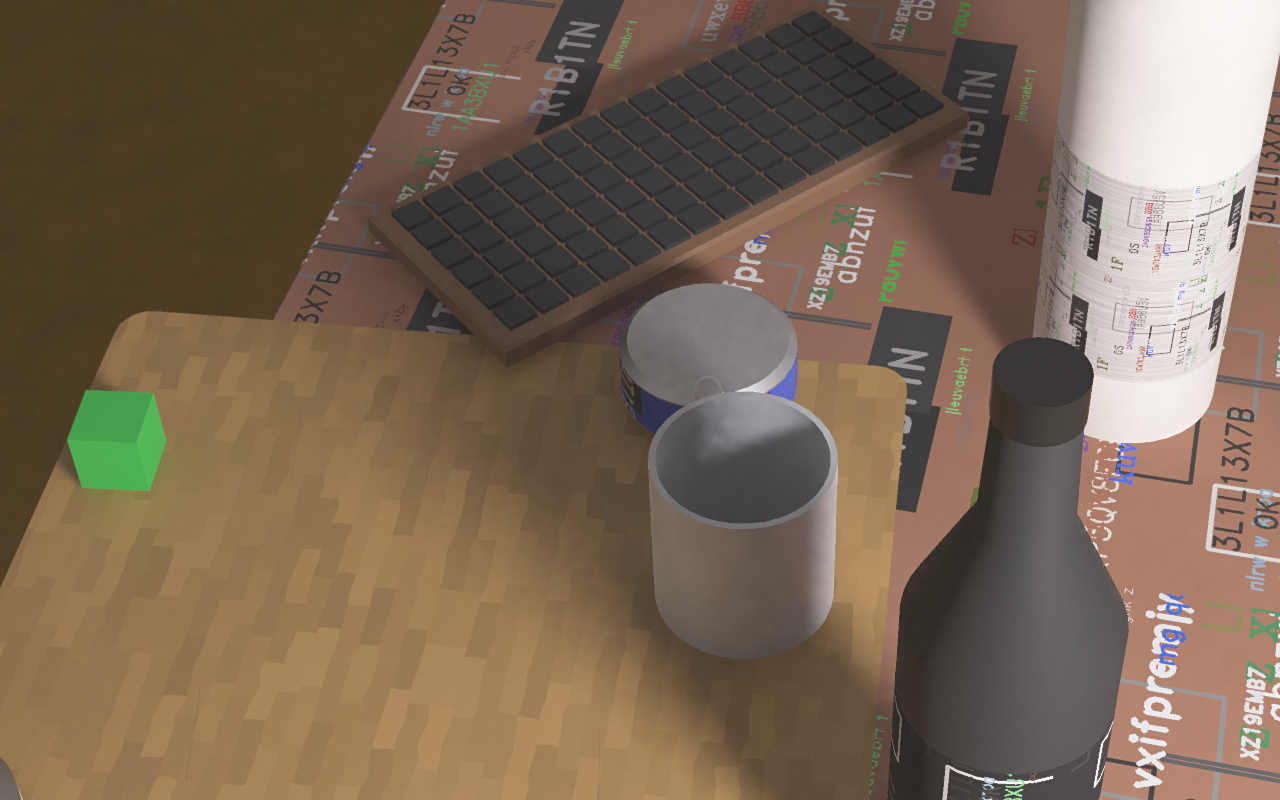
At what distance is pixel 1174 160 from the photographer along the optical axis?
0.96m

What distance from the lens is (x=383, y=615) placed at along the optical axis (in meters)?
1.02

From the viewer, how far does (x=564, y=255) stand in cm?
116.0

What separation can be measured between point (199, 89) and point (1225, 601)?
5.934 ft

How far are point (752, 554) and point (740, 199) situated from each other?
293mm

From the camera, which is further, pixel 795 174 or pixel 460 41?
pixel 460 41

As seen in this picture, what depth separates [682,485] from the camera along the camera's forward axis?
1012 mm

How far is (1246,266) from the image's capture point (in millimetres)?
1160

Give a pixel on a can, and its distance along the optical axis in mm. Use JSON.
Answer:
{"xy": [703, 346], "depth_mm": 1083}

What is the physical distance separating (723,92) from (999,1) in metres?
0.19

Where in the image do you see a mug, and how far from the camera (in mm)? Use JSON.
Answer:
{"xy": [743, 482], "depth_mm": 1027}

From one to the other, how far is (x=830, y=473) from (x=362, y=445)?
0.834 feet

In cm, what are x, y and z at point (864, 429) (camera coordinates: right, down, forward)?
(10.7, 1.4, 108.9)

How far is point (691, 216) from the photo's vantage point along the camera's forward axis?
1.18 metres

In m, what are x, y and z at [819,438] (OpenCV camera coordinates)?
(0.077, 0.016, 0.977)

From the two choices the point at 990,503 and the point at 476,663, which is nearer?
the point at 990,503

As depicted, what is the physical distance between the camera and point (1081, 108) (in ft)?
3.17

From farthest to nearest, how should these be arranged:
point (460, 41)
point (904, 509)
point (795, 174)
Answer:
point (460, 41)
point (795, 174)
point (904, 509)

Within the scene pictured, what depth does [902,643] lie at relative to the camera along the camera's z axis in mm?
766
